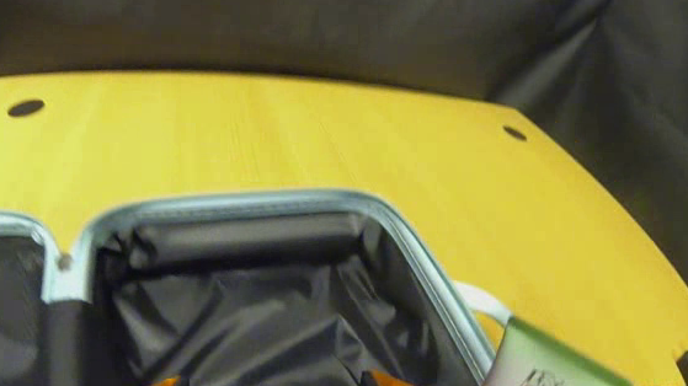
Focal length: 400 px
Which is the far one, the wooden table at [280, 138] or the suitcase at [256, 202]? the wooden table
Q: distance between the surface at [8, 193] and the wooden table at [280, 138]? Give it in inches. 12.6 in
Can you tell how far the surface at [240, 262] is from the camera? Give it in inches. 10.6 in
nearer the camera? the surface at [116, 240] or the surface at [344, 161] the surface at [116, 240]
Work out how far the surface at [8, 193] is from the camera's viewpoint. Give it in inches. 10.7 in
